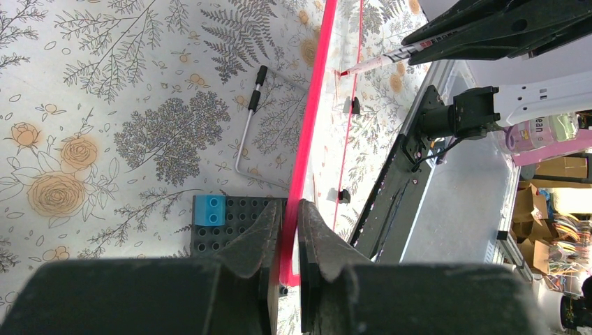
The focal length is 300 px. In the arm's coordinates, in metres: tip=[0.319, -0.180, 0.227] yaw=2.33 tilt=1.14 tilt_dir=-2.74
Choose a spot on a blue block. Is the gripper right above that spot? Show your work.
Blue block: pixel (208, 205)
Going straight down, the gripper lands at: (173, 211)
Gap right in the image ≈ 0.027 m
Gap up in the image ≈ 0.006 m
Image right, in the arm's axes = (cos(yaw), sin(yaw)) = (cos(2.33), sin(2.33)) = (-0.688, 0.725)
Image up, in the arm's axes = (-sin(yaw), cos(yaw)) = (-0.725, -0.688)
Move = gap right × image right + gap up × image up = 0.027 × (-0.688, 0.725) + 0.006 × (-0.725, -0.688) = (-0.023, 0.015) m
New position = tip + move = (0.319, -0.180) + (-0.023, 0.015) = (0.296, -0.165) m
Distance to move = √((-0.023)² + 0.015²) = 0.027 m
Lined up (within 0.02 m)? 0.027 ≥ 0.02, so no
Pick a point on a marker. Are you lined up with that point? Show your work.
Marker: pixel (403, 52)
Going straight down, the gripper lands at: (173, 211)
Gap right in the image ≈ 0.116 m
Gap up in the image ≈ 0.126 m
Image right, in the arm's axes = (cos(yaw), sin(yaw)) = (cos(2.33), sin(2.33)) = (-0.688, 0.725)
Image up, in the arm's axes = (-sin(yaw), cos(yaw)) = (-0.725, -0.688)
Move = gap right × image right + gap up × image up = 0.116 × (-0.688, 0.725) + 0.126 × (-0.725, -0.688) = (-0.171, -0.003) m
New position = tip + move = (0.319, -0.180) + (-0.171, -0.003) = (0.148, -0.183) m
Distance to move = √((-0.171)² + (-0.003)²) = 0.171 m
Lined up (within 0.02 m)? 0.171 ≥ 0.02, so no
